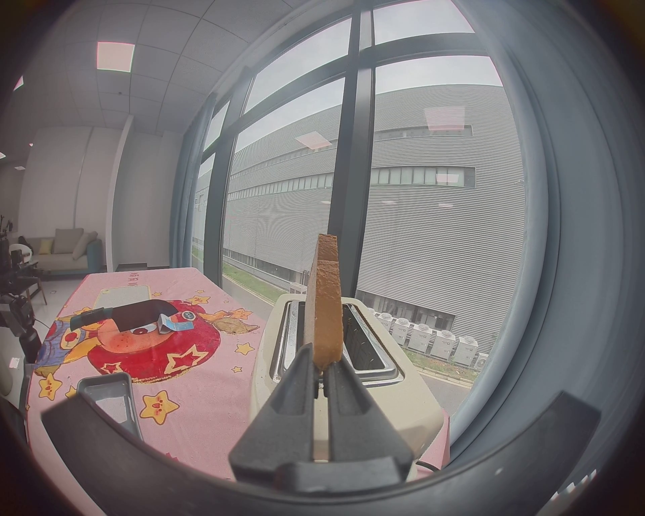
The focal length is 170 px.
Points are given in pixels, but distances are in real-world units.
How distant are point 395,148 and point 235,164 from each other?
139.8 centimetres

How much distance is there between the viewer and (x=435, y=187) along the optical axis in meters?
0.472

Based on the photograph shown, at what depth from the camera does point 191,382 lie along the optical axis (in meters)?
0.207

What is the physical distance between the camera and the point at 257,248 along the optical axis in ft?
3.547

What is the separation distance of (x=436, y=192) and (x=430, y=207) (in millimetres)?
53

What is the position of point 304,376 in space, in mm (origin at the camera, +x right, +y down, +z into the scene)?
(-7, 47, 61)

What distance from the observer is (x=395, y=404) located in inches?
3.23

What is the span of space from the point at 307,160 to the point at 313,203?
9.52 inches

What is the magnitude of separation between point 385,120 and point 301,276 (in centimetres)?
77.5

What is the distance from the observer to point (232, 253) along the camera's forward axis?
1.330 meters

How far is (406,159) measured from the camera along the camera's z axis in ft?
1.722

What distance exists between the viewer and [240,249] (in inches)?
48.51

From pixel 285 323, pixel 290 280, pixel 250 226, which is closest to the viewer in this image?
pixel 285 323

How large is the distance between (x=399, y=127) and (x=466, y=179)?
1.039 ft

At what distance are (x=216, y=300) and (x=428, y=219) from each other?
2.460ft

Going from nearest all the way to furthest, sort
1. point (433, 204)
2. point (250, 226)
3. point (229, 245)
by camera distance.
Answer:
point (433, 204) → point (250, 226) → point (229, 245)

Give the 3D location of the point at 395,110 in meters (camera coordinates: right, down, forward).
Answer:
(0.291, -0.585, 0.532)

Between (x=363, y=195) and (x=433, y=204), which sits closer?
(x=433, y=204)

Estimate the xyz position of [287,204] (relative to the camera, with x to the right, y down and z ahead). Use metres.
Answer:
(-0.186, -0.281, 0.895)

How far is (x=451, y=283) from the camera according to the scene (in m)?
0.448

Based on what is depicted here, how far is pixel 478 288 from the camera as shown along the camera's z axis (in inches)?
15.41

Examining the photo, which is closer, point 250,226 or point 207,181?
point 250,226

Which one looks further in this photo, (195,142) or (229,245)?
(195,142)
